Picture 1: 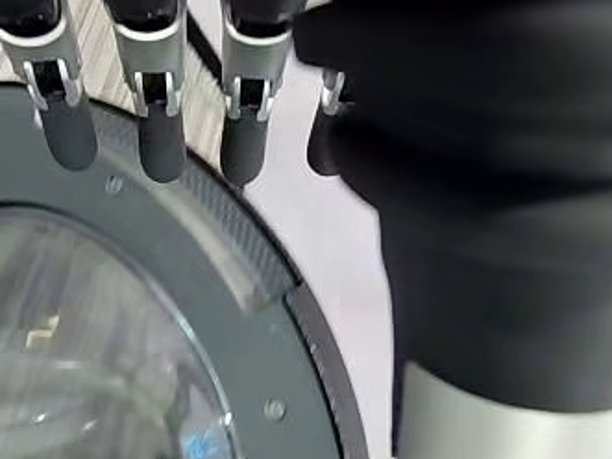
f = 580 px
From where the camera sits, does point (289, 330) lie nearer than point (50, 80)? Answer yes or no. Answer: No
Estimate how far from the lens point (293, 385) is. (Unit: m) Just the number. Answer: 0.281
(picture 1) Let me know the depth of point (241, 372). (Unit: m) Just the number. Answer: 0.294
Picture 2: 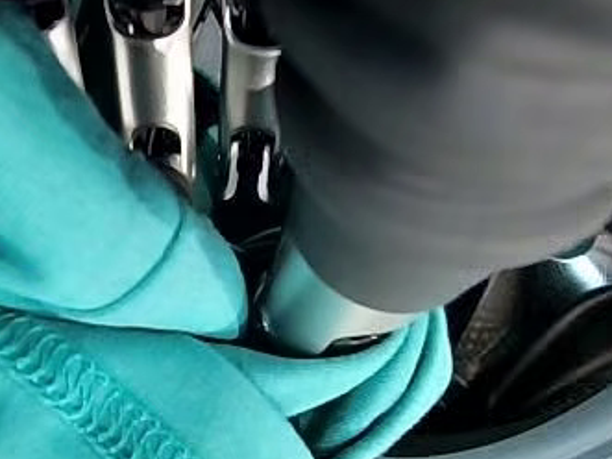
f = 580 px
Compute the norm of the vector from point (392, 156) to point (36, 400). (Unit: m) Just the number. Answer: 0.052
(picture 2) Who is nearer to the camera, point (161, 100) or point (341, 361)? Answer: point (341, 361)
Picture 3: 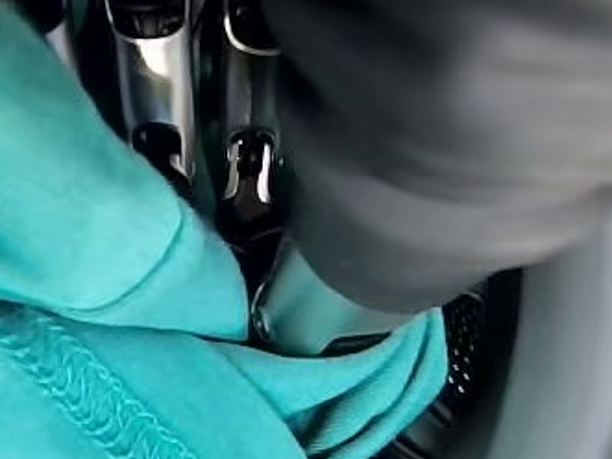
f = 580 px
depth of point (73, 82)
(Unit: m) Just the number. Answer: 0.070
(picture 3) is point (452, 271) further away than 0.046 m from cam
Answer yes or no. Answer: Yes
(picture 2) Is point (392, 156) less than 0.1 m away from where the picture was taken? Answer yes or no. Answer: Yes
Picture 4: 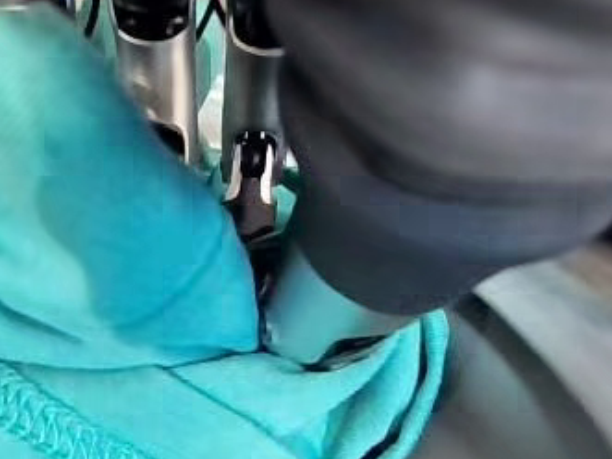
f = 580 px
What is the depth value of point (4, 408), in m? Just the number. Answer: 0.084
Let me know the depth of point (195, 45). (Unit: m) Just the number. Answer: 0.115
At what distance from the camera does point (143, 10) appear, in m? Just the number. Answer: 0.095
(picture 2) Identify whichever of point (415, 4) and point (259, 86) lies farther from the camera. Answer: point (259, 86)
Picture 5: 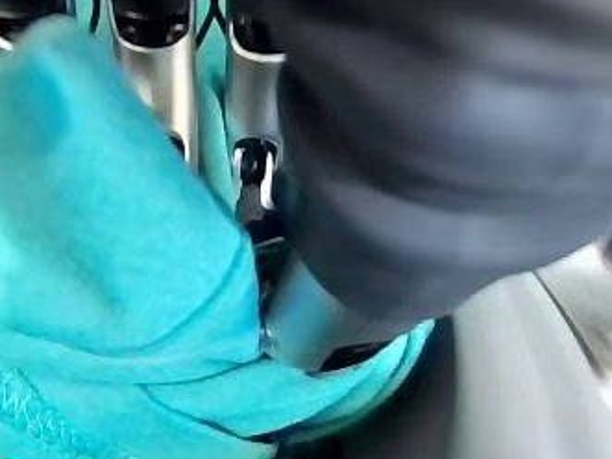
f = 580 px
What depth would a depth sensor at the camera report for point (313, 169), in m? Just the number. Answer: 0.074
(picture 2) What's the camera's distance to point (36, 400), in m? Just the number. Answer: 0.068
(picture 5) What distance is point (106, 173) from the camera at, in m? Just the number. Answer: 0.074
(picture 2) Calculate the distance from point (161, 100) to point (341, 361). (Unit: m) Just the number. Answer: 0.061
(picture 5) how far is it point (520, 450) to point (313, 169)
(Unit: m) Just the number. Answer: 0.107
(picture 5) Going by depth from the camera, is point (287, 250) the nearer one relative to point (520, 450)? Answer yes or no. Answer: Yes
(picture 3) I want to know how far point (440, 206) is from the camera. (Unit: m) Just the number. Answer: 0.067
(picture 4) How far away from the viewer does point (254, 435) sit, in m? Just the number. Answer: 0.094
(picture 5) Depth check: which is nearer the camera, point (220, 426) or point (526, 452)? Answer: point (220, 426)
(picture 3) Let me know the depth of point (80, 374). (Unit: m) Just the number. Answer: 0.076
